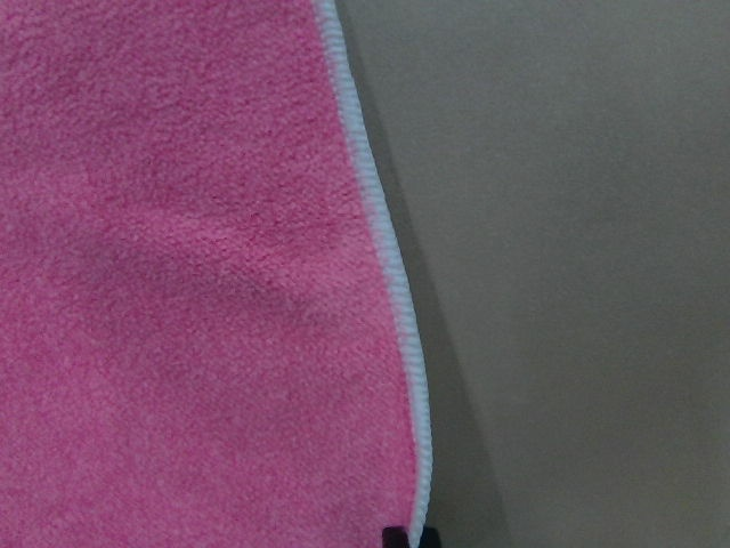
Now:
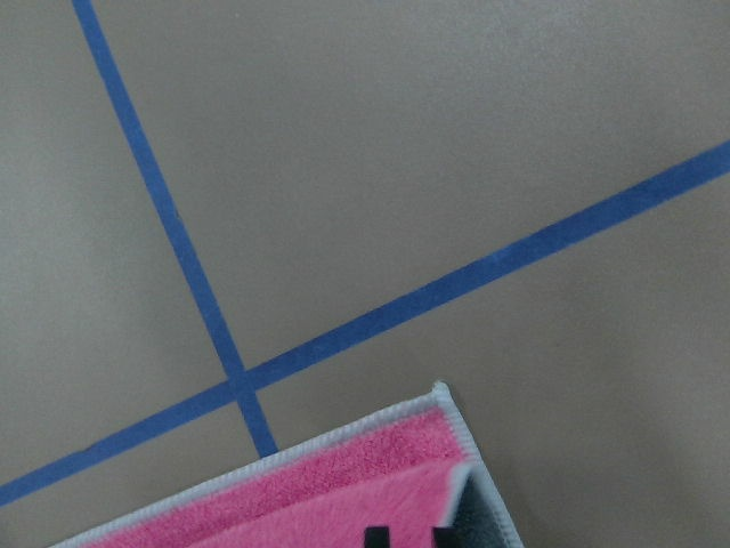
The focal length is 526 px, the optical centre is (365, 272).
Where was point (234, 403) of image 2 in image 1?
out of view
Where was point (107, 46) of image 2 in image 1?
out of view
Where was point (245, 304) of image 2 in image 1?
out of view
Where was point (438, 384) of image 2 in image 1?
out of view
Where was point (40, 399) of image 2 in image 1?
out of view
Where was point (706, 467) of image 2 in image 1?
[640, 26]
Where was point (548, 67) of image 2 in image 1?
out of view
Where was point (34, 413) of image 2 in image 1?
out of view
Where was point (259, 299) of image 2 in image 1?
out of view
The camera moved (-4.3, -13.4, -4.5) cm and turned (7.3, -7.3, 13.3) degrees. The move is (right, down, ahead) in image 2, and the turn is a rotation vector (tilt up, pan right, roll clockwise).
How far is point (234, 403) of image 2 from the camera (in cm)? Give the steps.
Same point in image 1: out of view, so can't triangulate
Depth by eye: about 23.9 cm
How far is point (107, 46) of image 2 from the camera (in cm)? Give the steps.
Same point in image 1: out of view, so can't triangulate
Depth by eye: about 26.2 cm
